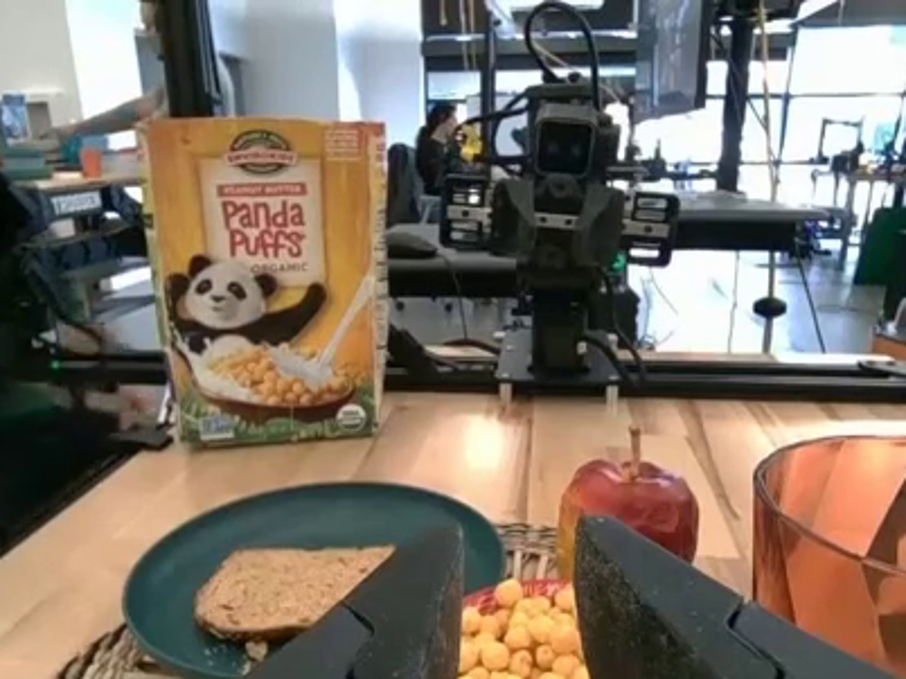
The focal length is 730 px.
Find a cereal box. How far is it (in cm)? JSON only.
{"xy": [264, 183], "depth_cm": 56.5}
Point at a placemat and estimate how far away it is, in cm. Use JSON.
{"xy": [113, 666], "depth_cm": 35.7}
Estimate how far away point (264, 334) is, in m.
0.606
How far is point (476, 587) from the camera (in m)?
0.388
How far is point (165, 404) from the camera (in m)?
0.704
